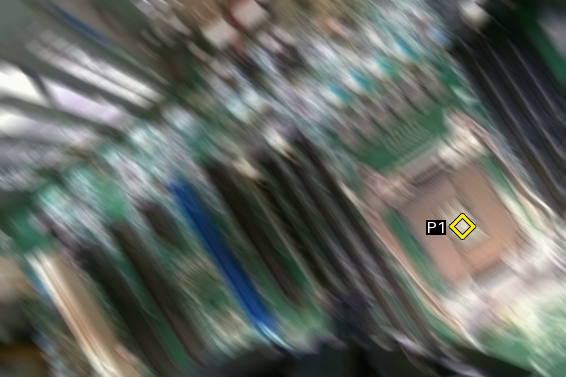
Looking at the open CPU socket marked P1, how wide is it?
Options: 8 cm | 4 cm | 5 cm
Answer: 8 cm
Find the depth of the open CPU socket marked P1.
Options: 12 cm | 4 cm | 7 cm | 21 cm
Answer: 21 cm
